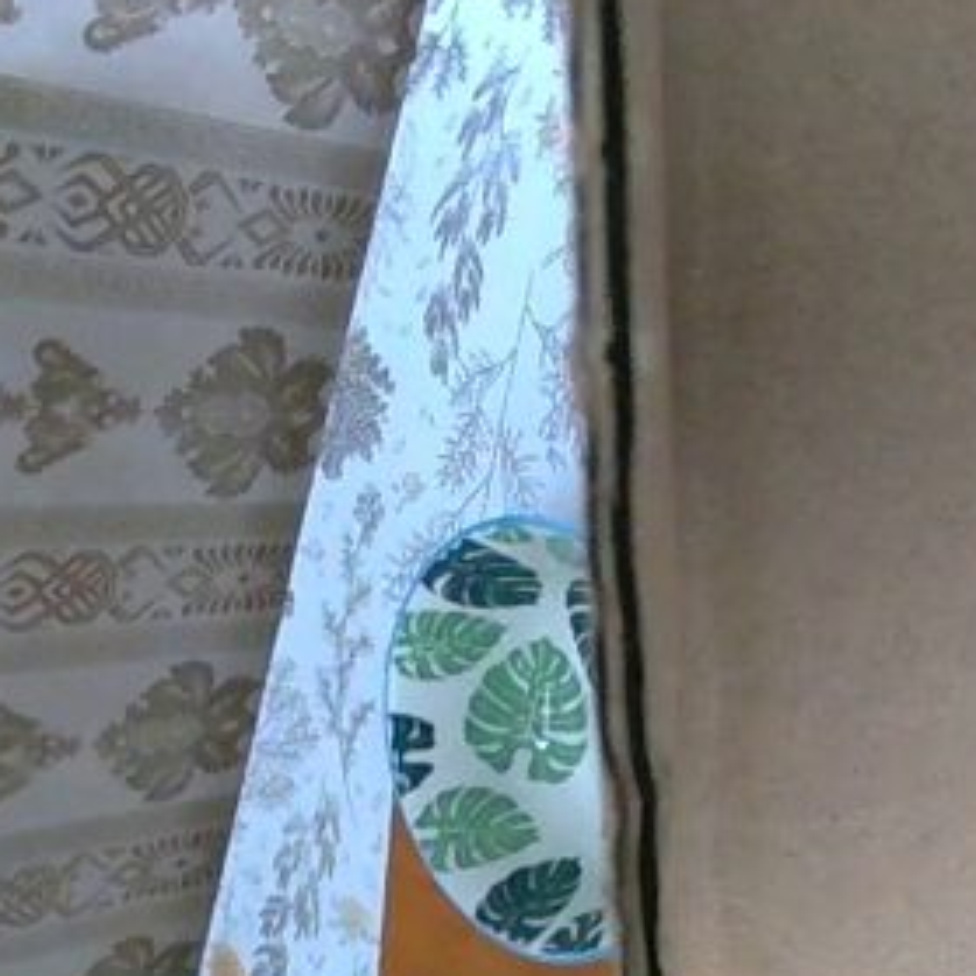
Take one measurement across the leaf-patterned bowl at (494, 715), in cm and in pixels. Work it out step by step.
Real size ≈ 11.8 cm
Edges: (482, 527), (506, 946)
Apparent size = √((506 - 482)² + (946 - 527)²) = 420 px
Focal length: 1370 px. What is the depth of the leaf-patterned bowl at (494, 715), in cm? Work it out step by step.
Distance = focal length · real size / apparent size = 1370 · 11.8 / 420 = 38.5 cm
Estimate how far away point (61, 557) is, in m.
0.488
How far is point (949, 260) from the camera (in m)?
0.093
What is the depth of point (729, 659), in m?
0.097
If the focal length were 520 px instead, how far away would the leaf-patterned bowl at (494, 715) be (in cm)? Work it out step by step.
Distance = focal length · real size / apparent size = 520 · 11.8 / 420 = 14.6 cm
